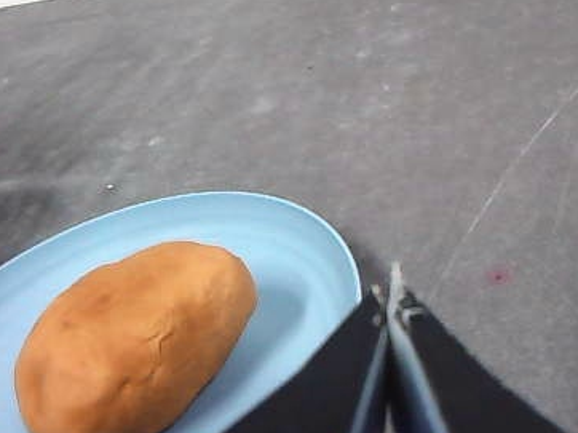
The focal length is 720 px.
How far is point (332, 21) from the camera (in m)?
0.592
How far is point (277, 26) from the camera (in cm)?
60.7
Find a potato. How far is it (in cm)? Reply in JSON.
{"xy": [117, 357], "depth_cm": 24.1}
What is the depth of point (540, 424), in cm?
8.5
